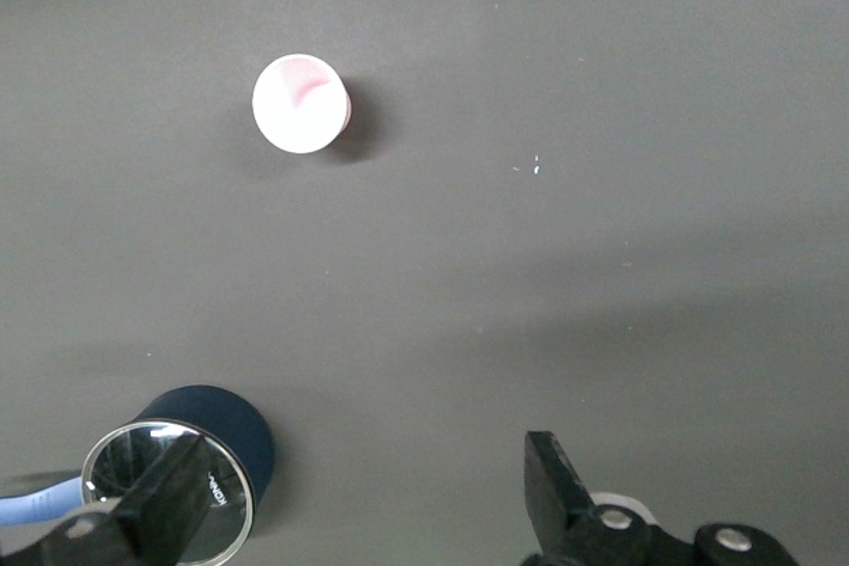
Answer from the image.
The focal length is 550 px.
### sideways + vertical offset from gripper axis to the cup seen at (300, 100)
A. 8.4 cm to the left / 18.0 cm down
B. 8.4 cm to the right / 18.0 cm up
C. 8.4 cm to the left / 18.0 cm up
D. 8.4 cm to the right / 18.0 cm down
C. 8.4 cm to the left / 18.0 cm up

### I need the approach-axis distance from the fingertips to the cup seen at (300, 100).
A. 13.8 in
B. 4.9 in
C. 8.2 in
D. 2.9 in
A. 13.8 in

